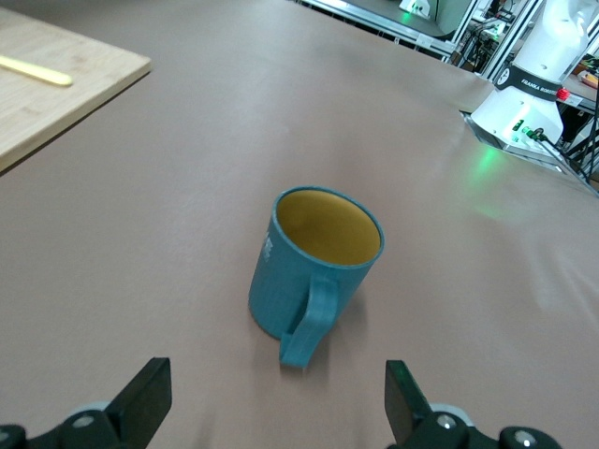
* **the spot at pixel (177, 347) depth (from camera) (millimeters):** 249
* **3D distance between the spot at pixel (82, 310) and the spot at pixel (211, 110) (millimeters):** 353
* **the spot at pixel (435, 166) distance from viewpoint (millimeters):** 613
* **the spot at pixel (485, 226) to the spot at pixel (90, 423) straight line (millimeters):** 520
